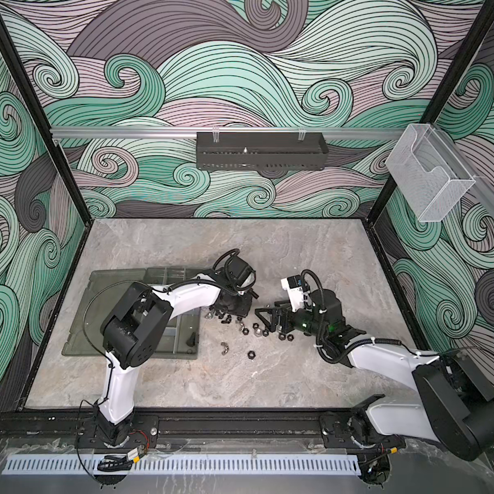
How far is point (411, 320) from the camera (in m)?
1.00
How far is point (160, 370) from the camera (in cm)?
85.0
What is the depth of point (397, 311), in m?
0.97
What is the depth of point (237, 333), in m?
0.92
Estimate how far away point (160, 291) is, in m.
0.56
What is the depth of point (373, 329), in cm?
93.4
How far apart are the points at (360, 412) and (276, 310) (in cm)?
28.1
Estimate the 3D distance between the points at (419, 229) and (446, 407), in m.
0.74
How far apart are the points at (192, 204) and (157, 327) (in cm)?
76.7
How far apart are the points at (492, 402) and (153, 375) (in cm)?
72.4
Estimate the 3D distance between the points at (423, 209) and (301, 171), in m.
0.42
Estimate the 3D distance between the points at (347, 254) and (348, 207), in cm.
23.1
